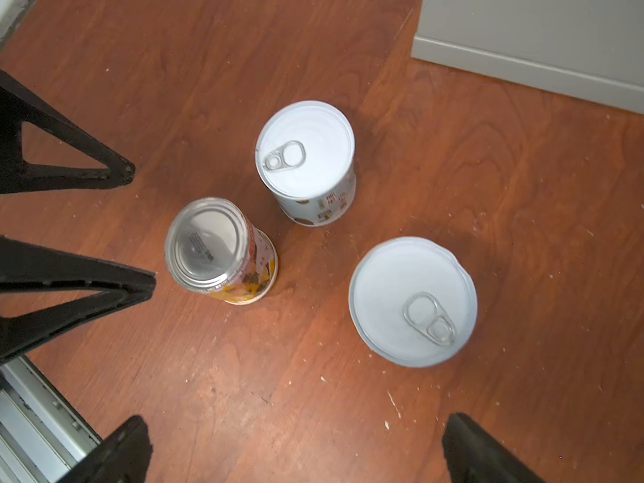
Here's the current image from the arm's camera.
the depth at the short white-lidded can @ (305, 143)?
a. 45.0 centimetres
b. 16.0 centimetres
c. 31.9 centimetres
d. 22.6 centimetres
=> d.
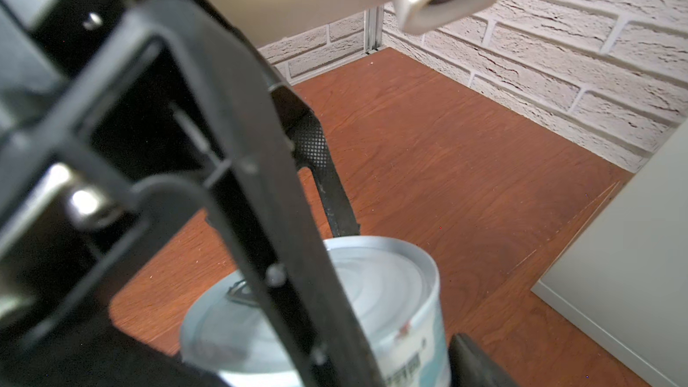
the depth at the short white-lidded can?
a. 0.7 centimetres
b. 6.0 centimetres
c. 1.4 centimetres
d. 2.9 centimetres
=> b.
